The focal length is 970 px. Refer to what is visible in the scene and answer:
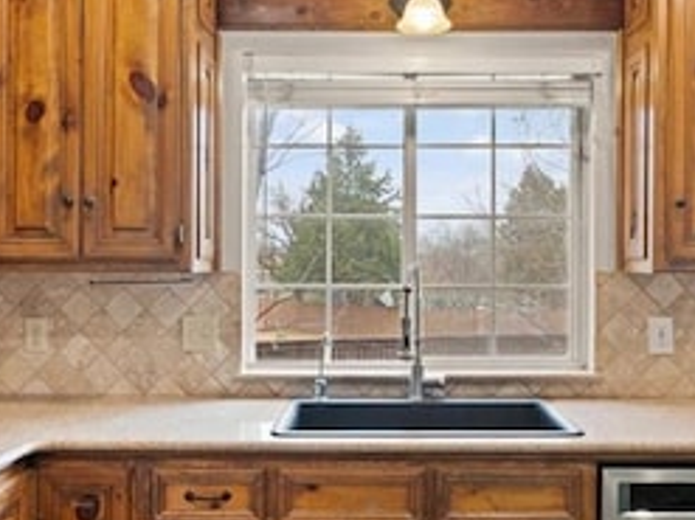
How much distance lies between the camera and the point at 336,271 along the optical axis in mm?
3339

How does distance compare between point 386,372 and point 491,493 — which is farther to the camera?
point 386,372

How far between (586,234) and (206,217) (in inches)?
48.8

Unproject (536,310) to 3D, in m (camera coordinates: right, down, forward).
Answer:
(0.65, 0.17, 3.27)

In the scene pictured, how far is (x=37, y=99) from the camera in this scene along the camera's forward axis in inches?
114

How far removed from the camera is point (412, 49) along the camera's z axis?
320 cm

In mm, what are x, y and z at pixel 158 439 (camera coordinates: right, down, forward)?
(-465, 454, 2507)

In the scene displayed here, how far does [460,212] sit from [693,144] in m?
0.86

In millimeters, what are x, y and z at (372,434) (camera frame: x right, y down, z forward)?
(76, 478, 2664)

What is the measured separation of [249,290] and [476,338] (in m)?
0.78

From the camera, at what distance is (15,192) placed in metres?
2.89

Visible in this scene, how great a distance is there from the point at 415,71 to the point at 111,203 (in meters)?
1.06

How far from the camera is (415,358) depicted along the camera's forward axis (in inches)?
120

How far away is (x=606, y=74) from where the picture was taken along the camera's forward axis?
314cm

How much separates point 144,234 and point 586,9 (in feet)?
5.15

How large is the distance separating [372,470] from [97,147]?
122 centimetres

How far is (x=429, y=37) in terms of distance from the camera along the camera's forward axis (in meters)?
3.20

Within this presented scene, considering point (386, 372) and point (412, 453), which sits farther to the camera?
point (386, 372)

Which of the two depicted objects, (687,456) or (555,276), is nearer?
(687,456)

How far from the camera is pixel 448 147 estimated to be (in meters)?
3.30

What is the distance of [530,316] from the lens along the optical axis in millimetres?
3267
